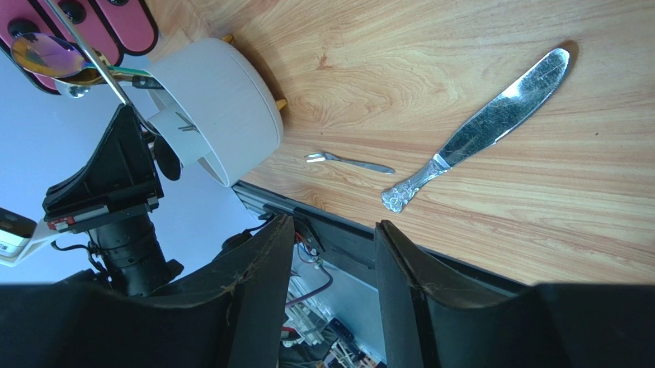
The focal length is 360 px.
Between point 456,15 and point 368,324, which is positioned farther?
point 368,324

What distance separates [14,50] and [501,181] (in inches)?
17.41

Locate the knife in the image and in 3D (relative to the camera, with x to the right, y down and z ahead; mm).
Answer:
(485, 126), at (91, -33, 204)

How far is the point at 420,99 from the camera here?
23.5 centimetres

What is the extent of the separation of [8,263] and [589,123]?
1.501 feet

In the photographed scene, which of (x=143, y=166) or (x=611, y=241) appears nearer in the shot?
(x=611, y=241)

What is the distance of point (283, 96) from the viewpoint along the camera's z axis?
0.386 metres

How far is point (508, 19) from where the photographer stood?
0.526 ft

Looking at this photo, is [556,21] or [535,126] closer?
[556,21]

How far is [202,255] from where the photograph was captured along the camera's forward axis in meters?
0.947

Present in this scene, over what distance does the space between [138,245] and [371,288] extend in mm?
342

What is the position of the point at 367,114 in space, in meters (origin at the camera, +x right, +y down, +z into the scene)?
(0.032, -0.057, 0.292)

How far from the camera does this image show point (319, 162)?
42.6cm

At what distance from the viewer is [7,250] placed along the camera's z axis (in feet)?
1.083

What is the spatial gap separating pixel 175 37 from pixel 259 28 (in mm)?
262

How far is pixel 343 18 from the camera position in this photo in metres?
0.241

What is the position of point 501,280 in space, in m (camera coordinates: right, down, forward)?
(0.146, 0.081, 0.299)

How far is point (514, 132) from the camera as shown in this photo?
197 mm
